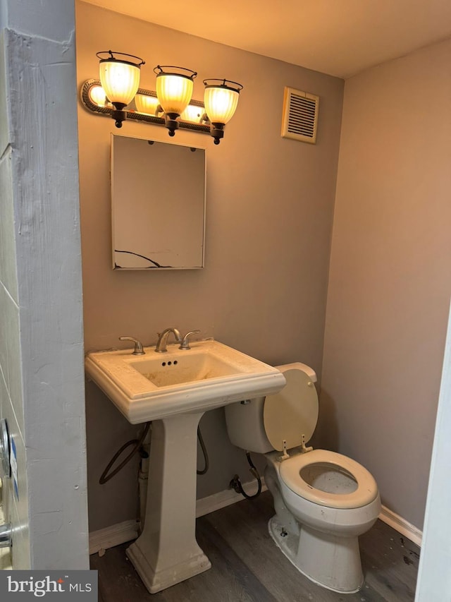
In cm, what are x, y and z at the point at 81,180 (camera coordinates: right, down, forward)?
(-56, -47, 167)

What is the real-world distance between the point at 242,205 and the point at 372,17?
90 centimetres

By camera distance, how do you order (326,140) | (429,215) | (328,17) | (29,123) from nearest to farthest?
(29,123) → (328,17) → (429,215) → (326,140)

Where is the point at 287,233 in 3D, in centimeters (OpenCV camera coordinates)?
(33, -36, 225)

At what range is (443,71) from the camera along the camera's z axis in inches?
72.8

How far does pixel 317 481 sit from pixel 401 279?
3.42ft

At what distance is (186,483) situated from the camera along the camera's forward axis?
1780 mm

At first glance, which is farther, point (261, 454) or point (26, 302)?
point (261, 454)

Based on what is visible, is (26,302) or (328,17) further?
(328,17)

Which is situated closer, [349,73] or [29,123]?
[29,123]

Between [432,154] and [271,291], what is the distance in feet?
3.19

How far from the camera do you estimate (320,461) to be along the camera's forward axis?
203 cm

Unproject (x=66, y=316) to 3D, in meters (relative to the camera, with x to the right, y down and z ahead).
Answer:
(-0.26, 0.03, 0.71)

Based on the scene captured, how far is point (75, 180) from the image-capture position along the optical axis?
69cm

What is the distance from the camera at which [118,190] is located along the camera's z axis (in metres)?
1.74

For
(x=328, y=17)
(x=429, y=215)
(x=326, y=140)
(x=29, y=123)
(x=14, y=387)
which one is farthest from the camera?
(x=326, y=140)

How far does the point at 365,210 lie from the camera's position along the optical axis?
2238mm

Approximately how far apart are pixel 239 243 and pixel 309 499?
1176mm

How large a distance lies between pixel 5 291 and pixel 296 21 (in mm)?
1557

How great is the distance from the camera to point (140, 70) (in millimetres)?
1725

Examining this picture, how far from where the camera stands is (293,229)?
7.45ft

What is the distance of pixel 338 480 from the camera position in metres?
2.01

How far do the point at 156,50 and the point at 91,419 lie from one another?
1559 mm
